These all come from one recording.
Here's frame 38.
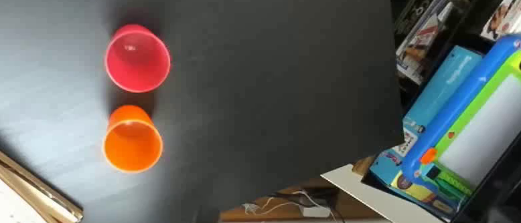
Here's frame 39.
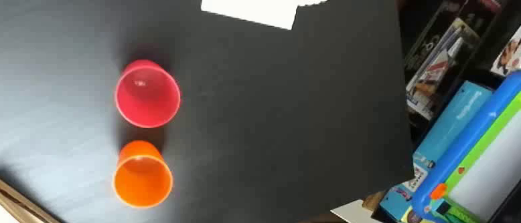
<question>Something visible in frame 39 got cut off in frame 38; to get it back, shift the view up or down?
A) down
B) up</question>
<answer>B</answer>
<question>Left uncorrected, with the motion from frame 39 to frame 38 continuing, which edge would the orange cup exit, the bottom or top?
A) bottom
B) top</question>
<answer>B</answer>
